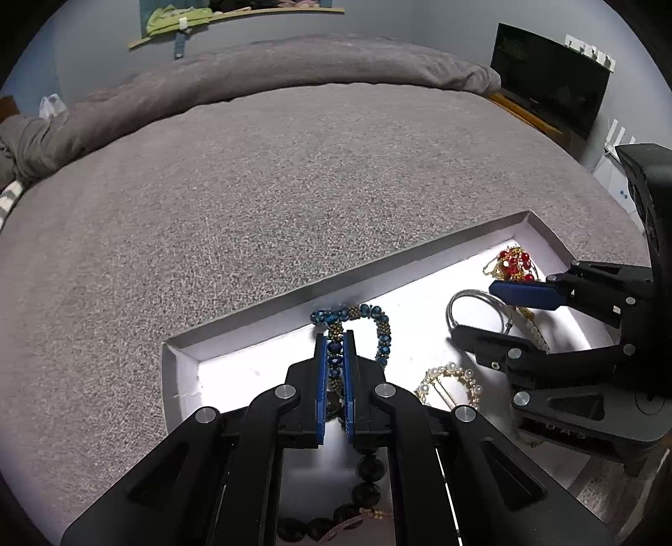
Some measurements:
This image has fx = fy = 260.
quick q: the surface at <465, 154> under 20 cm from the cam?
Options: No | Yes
No
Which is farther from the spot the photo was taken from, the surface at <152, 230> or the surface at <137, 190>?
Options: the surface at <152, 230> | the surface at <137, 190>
the surface at <137, 190>
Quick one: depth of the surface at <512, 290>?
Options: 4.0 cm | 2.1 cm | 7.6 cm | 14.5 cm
14.5 cm
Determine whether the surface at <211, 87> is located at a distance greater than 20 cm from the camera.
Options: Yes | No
Yes
